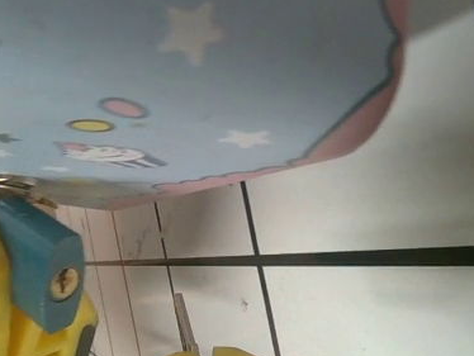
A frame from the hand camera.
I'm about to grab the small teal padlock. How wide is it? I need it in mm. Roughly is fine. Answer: ~17 millimetres
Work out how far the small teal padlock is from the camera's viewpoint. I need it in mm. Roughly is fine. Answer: ~107 millimetres
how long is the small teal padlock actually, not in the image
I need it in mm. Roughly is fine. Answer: ~31 millimetres
